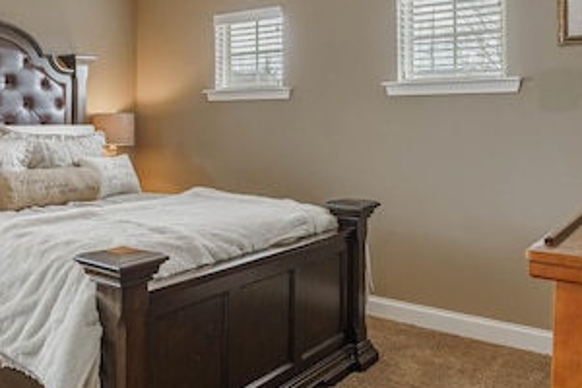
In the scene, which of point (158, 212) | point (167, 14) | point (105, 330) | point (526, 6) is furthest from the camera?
point (167, 14)

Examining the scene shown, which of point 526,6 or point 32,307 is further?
point 526,6

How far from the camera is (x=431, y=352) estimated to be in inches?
147

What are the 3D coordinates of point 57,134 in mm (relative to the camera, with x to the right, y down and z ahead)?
(-1635, -405, 4112)

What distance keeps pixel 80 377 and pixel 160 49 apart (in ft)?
11.9

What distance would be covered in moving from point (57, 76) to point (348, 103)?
2.13m

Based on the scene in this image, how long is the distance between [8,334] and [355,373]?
5.93 feet

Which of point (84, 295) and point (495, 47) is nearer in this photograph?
point (84, 295)

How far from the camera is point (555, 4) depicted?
3.58 m

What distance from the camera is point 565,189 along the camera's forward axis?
368 centimetres

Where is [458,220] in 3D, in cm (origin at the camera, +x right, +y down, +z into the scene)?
(96, 13, 399)

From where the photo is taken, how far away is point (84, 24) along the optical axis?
4692mm

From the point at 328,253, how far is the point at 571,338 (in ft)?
5.84

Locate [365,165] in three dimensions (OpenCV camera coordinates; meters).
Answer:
(0.46, -0.20, 4.24)

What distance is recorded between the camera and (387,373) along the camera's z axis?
11.1 feet

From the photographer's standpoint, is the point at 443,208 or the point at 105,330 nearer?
the point at 105,330

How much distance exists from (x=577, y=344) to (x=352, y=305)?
6.49 ft

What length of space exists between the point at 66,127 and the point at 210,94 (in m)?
1.15

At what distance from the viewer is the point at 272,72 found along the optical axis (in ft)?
14.9

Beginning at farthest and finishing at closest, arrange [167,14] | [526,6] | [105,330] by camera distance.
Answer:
[167,14] > [526,6] > [105,330]

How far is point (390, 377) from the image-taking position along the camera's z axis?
3349 millimetres

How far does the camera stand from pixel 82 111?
4573 millimetres

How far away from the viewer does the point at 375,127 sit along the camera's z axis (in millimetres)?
4170
